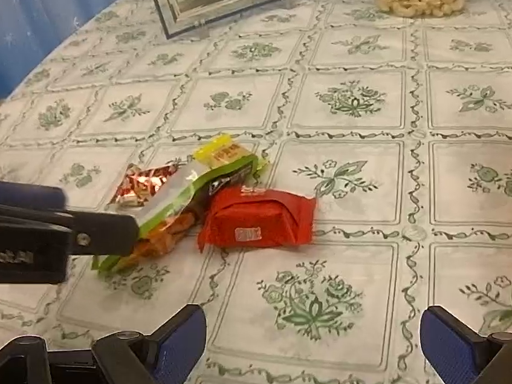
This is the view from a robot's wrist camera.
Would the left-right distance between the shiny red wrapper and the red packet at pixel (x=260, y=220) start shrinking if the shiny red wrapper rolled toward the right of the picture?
Yes.
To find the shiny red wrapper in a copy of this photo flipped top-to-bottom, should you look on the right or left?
Left.
